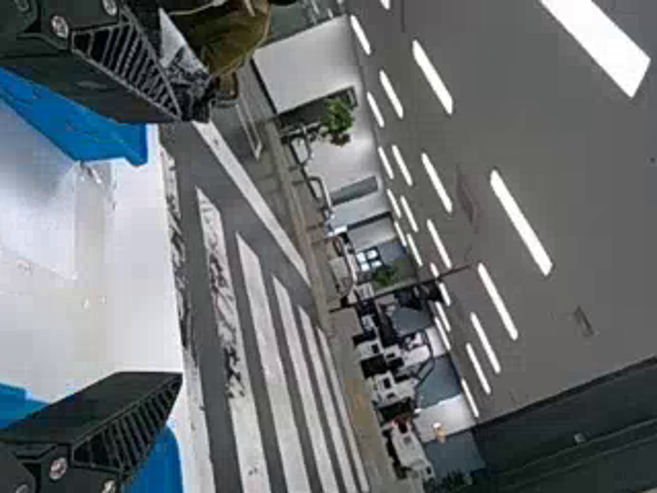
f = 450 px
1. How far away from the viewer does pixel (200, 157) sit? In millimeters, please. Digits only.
3843
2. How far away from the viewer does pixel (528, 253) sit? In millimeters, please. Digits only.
4779
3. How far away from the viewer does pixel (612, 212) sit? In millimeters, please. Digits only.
2989
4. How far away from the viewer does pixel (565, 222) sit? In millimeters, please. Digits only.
3708
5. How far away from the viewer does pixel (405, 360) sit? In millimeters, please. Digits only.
9208
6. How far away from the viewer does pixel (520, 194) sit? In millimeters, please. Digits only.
4418
